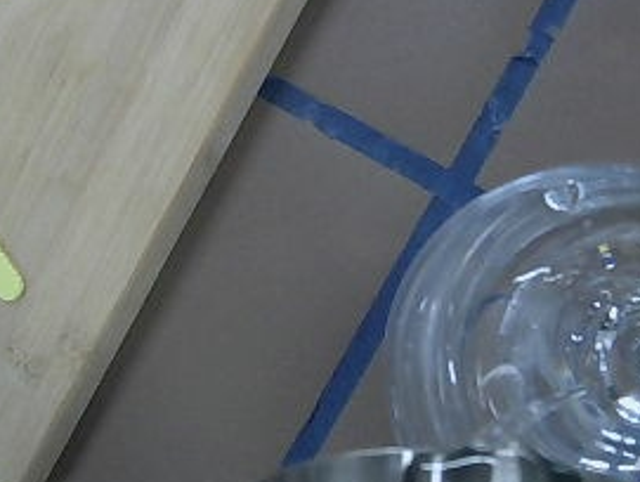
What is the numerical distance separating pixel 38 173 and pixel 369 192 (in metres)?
0.130

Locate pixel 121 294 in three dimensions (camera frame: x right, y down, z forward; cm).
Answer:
(-7.3, 2.0, 40.9)

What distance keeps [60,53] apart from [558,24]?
0.187 meters

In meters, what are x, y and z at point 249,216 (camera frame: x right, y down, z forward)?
(-0.026, -0.009, 0.408)

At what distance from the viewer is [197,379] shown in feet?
1.344

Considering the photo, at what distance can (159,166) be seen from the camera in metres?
0.407

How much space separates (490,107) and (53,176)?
0.168 metres

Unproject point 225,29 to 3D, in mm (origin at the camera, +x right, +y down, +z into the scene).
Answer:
(-34, -76, 402)

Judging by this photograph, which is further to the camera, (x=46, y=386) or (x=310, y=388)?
(x=46, y=386)

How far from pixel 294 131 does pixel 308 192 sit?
0.023 metres

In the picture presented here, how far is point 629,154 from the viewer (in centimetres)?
35.7

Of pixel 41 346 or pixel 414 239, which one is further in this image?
pixel 41 346

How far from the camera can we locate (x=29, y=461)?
41.8cm

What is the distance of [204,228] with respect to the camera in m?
0.415

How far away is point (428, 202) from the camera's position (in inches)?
15.02

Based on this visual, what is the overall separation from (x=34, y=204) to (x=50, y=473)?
106mm

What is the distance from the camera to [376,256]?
15.23 inches

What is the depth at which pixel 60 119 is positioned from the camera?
0.425 m

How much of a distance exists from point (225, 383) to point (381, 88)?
0.398ft

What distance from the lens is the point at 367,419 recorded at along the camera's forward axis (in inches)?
15.04

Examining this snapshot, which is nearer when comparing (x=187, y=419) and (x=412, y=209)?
(x=412, y=209)
